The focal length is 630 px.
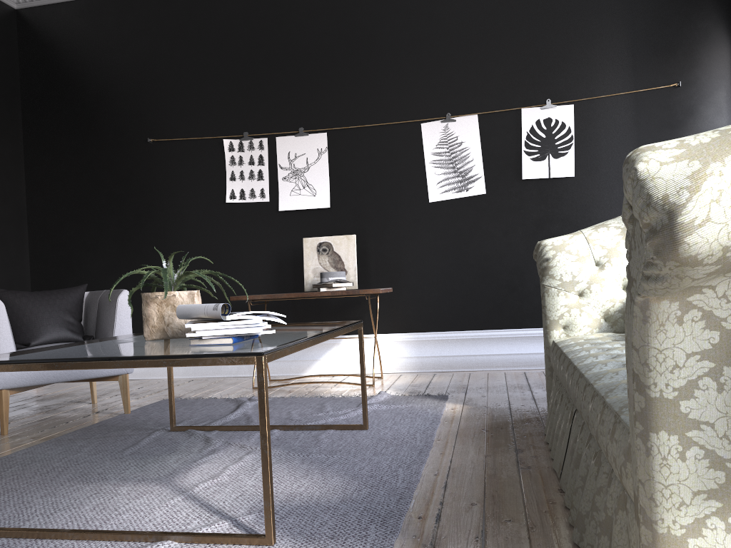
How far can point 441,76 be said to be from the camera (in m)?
5.21

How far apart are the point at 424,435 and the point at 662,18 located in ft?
12.8

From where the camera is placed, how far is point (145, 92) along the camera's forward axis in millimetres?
5727

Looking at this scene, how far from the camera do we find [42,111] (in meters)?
5.94

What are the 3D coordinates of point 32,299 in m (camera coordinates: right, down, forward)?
(-2.12, 0.08, 4.03)

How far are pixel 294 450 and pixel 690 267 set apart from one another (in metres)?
2.26

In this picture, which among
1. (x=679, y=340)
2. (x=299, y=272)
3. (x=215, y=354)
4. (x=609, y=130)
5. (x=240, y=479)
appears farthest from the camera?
(x=299, y=272)

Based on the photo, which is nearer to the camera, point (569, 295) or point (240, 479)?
point (240, 479)

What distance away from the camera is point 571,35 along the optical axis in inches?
197

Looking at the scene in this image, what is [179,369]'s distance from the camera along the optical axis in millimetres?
5656

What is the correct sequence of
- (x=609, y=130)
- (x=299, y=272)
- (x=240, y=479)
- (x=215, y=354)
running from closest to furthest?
(x=215, y=354), (x=240, y=479), (x=609, y=130), (x=299, y=272)

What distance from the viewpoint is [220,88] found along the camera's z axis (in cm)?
559

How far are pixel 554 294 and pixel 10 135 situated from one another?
5162mm

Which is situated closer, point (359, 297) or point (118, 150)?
point (359, 297)

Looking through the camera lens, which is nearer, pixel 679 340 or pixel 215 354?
pixel 679 340

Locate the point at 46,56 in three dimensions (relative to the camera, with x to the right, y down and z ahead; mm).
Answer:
(-2981, -2152, 5920)

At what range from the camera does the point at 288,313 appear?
5.49 meters

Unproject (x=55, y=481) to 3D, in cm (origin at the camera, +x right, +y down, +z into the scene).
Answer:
(-127, 80, 259)

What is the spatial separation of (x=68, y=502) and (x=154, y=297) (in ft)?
2.66

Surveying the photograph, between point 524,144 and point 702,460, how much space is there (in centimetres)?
431

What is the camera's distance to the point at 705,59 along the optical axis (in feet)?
15.8

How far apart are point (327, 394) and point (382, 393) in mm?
494

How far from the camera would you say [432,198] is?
5237 mm
